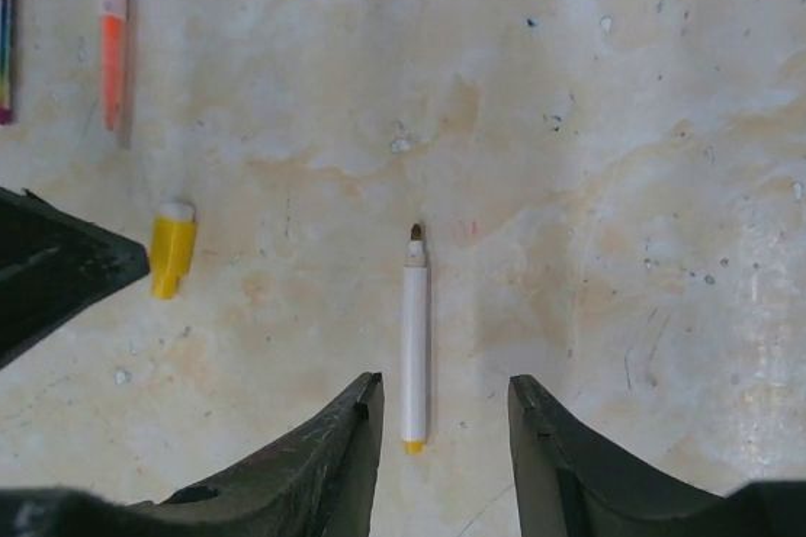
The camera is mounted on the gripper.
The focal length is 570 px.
**Sorting the orange pen at (111,82) and the white pen at (414,267) by pixel row counted from the top, smallest first, which ends up first in the list: the white pen at (414,267) or the orange pen at (111,82)?**
the orange pen

**Suppose the wrist-camera picture is spun 180 degrees. Of the orange pen at (111,82) or the yellow cap at (173,237), which ends up closer to the image's top?**
the yellow cap

**Which side edge, left or right, would the yellow cap at (173,237) leave the frame through if it took the longest horizontal path out?**
right

**If the orange pen at (111,82) were pushed sideways toward the image's nearest edge, would it go right or left?**
left

**After an up-down flip of the picture, where would the yellow cap at (173,237) sit relative to the white pen at (414,267): right or left?**
left

